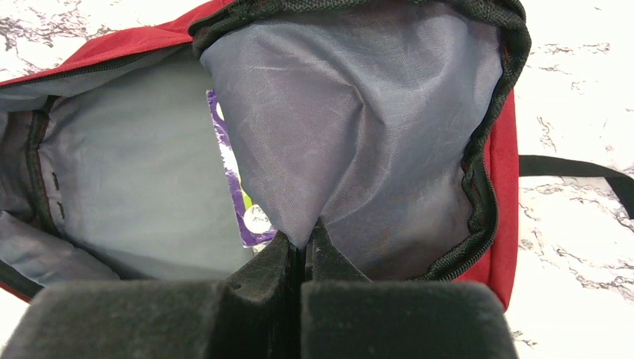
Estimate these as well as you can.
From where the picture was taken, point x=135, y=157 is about 30.5 cm away.
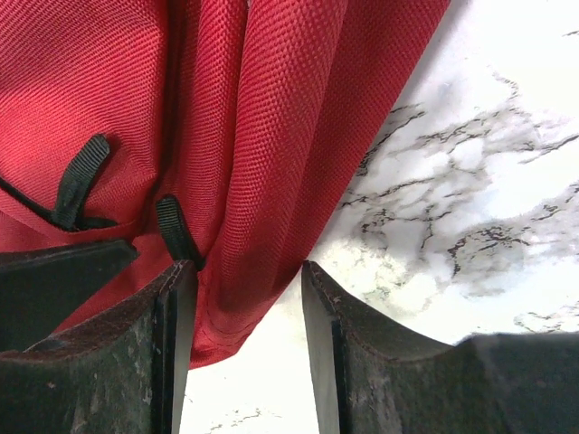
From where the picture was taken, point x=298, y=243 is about 15.1 cm away.
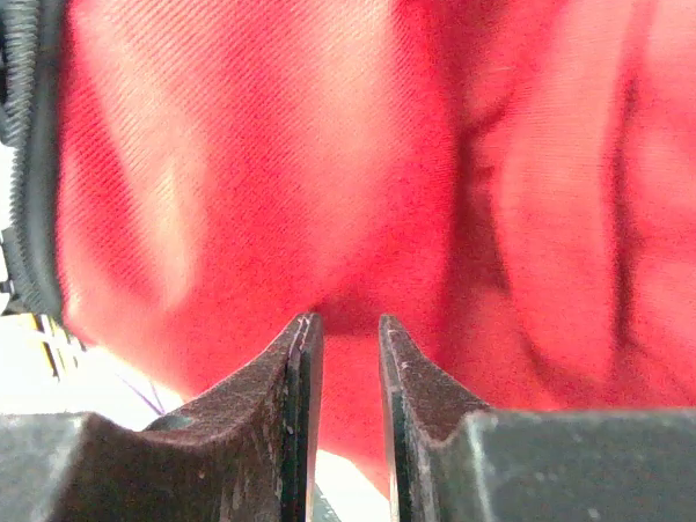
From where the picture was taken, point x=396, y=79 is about 14.3 cm away.
